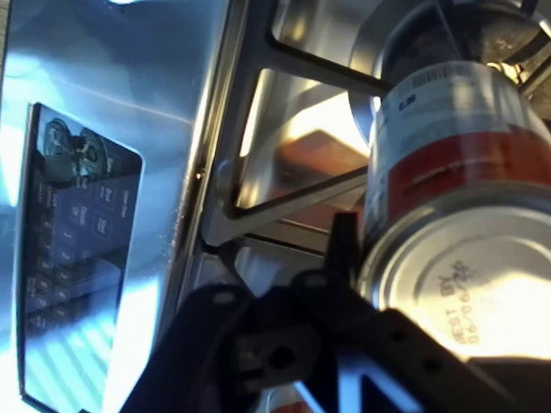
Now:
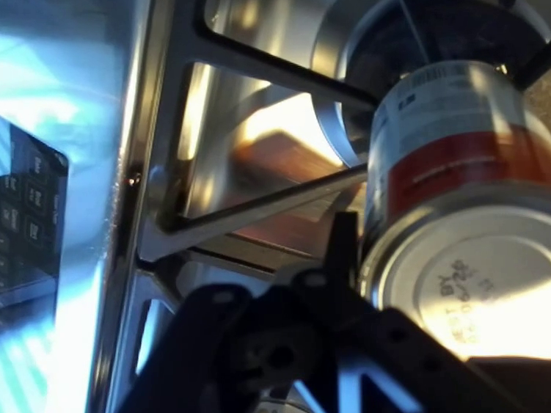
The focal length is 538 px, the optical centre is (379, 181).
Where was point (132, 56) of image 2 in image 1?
[206, 67]
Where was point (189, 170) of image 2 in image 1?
[243, 166]
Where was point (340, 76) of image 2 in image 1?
[377, 77]
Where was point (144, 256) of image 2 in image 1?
[210, 241]
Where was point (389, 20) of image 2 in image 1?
[421, 29]
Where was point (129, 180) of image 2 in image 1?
[196, 175]
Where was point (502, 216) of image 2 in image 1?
moved
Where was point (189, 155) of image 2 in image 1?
[243, 152]
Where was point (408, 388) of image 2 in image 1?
on the gripper
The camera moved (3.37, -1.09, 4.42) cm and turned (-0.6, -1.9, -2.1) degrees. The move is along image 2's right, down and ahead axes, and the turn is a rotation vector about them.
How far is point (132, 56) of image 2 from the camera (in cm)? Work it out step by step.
In image 1: (206, 67)
Lens distortion: small
Without the rotation = (206, 67) rotated by (0.6, 1.9, 2.1) degrees = (229, 56)
Disparity in x = 229 - 132 = 97 px
Pixels from centre = 229 - 379 = -150 px
Depth = (focal length × move right - pixels from centre × move ahead) / disparity = (538 × 3.37 - (-150) × 4.42) / 97 = (1813.06 - (-663)) / 97 = 2476.06 / 97 = 25.5 cm
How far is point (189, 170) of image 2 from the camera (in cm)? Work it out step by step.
In image 1: (243, 166)
Lens distortion: small
Without the rotation = (243, 166) rotated by (0.6, 1.9, 2.1) degrees = (263, 156)
Disparity in x = 263 - 189 = 74 px
Pixels from centre = 263 - 379 = -116 px
Depth = (focal length × move right - pixels from centre × move ahead) / disparity = (538 × 3.37 - (-116) × 4.42) / 74 = (1813.06 - (-512.72)) / 74 = 2325.78 / 74 = 31.4 cm
